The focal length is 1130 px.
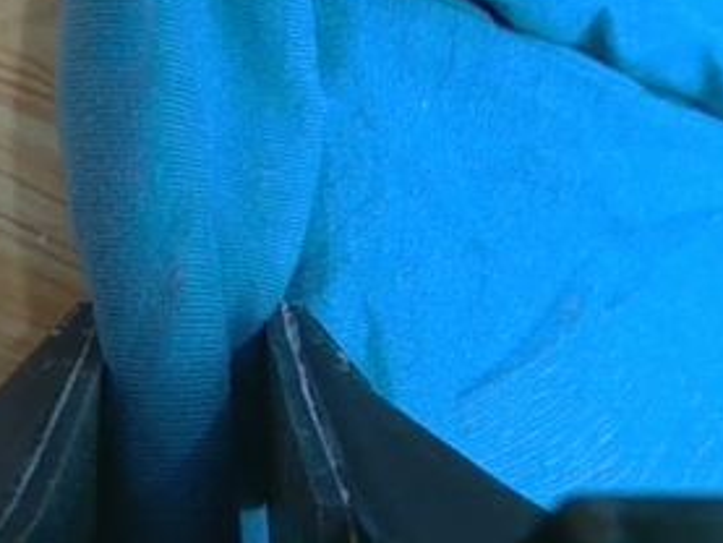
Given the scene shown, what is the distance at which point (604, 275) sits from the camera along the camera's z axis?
215 mm

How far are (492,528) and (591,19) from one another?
149mm

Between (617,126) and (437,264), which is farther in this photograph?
(617,126)

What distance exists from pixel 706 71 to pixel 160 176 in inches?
5.81

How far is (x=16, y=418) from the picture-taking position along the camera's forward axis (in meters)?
0.101

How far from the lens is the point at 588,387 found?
21.2cm

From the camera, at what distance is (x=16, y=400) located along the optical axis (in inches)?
4.20

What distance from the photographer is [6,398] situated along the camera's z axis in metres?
0.107

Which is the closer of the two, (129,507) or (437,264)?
(129,507)

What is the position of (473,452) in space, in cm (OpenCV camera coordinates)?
(1.8, 3.0, 19.3)

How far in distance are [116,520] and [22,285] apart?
3.6 centimetres

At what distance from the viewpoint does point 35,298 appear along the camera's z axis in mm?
145

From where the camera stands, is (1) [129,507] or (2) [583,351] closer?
(1) [129,507]

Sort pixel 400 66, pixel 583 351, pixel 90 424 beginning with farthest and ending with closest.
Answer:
pixel 583 351 > pixel 400 66 > pixel 90 424

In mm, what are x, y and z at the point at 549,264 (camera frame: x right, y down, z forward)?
(32, -1, 206)

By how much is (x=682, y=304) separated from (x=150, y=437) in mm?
135

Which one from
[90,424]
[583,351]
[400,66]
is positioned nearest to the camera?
[90,424]

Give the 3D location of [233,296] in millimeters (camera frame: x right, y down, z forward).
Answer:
(-16, 3, 136)

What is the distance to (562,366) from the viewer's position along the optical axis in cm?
20.8

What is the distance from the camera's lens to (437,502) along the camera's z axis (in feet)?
0.280

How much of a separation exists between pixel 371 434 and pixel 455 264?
0.092 meters

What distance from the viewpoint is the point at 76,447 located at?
0.343 feet
